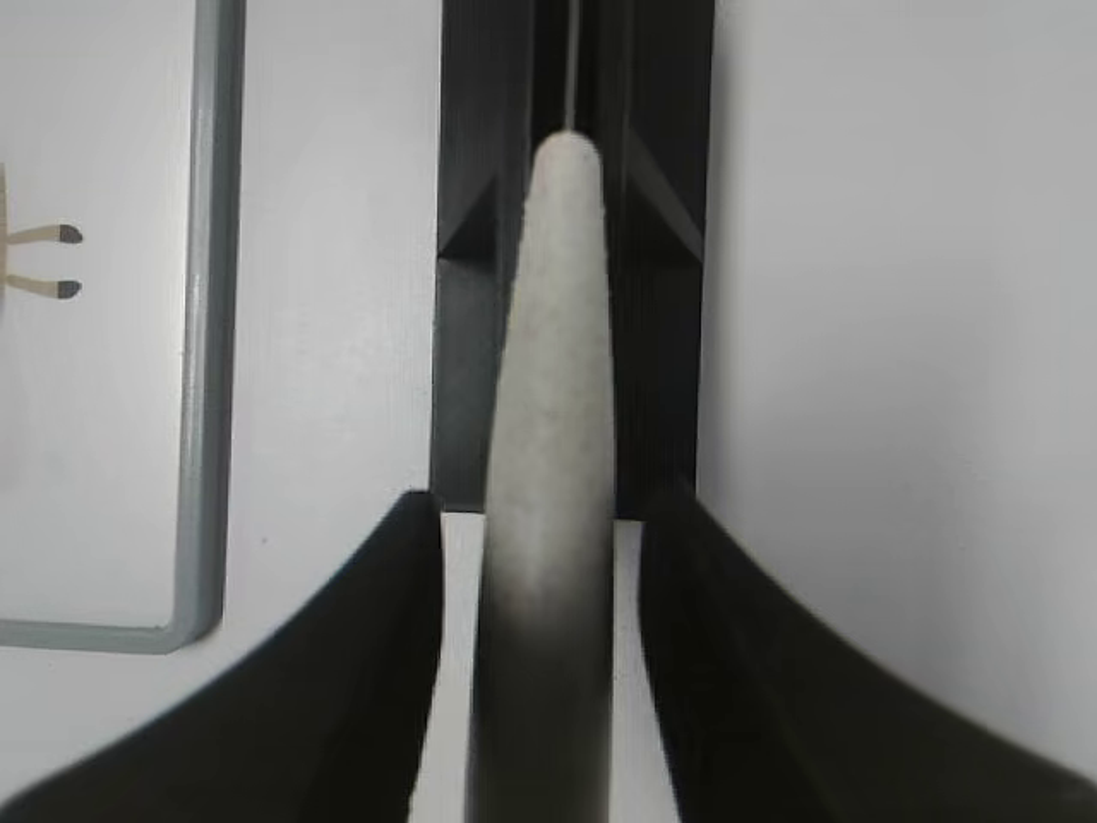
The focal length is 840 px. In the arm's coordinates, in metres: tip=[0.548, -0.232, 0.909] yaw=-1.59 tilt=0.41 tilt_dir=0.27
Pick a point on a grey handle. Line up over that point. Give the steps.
Grey handle: pixel (549, 431)
Going straight down, the gripper lands at: (543, 556)
Offset right in the image ≈ 0.003 m
Offset up in the image ≈ 0.020 m
Image right, in the arm's axes = (cos(yaw), sin(yaw)) = (cos(-1.59), sin(-1.59)) = (-0.019, -1.000)
Image up, in the arm's axes = (-sin(yaw), cos(yaw)) = (1.000, -0.019)
Move = offset right × image right + offset up × image up = 0.003 × (-0.019, -1.000) + 0.020 × (1.000, -0.019) = (0.020, -0.003) m
Target = tip + move = (0.548, -0.232) + (0.020, -0.003) = (0.568, -0.235) m
Distance to move = √(0.020² + (-0.003)²) = 0.02022 m
Lined up before the move (within 0.02 m)? 0.02022 ≥ 0.02, so no
